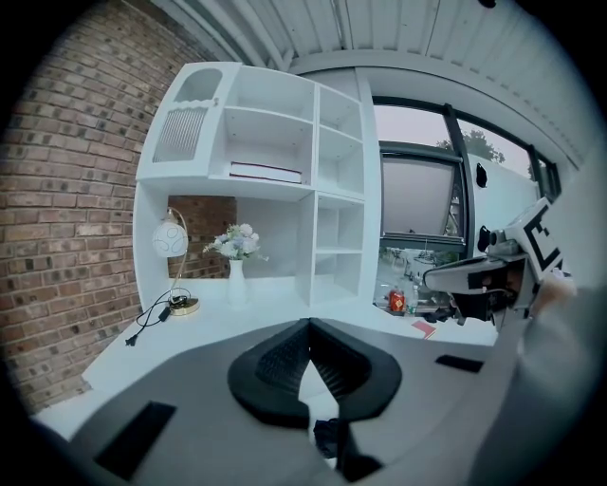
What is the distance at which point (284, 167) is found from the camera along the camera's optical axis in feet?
2.384

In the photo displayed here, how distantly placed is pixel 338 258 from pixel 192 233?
0.947 m

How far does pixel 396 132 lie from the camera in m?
1.021

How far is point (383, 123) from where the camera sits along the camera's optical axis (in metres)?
1.046

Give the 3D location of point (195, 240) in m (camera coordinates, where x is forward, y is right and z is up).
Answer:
(0.811, -0.731, 0.035)

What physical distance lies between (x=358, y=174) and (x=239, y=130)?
0.637 m

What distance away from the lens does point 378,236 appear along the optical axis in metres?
0.848

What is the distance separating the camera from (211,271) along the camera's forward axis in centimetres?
95.2

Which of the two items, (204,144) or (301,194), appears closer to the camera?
(204,144)

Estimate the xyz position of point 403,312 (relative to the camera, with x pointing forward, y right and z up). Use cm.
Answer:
(104.2, 84.6, -58.3)

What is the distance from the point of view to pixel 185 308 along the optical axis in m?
0.428

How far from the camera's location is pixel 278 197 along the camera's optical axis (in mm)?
685

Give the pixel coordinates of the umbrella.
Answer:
[328, 438]

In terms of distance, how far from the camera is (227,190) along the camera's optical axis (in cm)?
55.4

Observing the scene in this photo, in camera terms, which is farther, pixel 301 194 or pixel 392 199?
pixel 392 199

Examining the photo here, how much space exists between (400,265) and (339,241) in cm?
78.2

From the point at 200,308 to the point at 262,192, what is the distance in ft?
1.857

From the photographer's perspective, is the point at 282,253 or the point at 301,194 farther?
the point at 282,253
